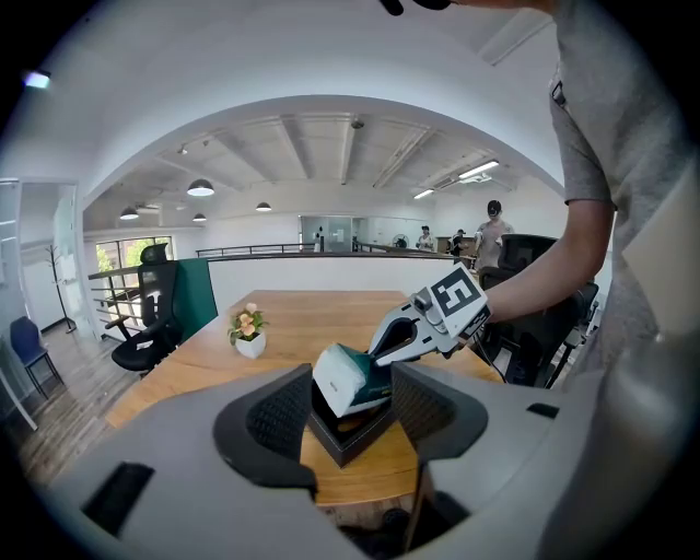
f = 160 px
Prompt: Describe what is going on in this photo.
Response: In a bright, open office, a white and green pack is being held by a gripper over a dark open box on a table. The arm of a person in a grey T-shirt reaches in from the right with a device that carries a black and white square marker. Office chairs, hanging lamps and a few other people are visible in the background.

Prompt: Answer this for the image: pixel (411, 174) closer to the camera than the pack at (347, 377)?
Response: no

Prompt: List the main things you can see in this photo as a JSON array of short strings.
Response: ["wooden table", "white and green pack", "dark open box", "flowers in a white pot", "gripper with a black and white marker", "black office chairs", "blue chair", "coat stand", "hanging lamps", "window", "people"]

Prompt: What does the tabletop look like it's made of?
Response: It looks like it's made of wood.

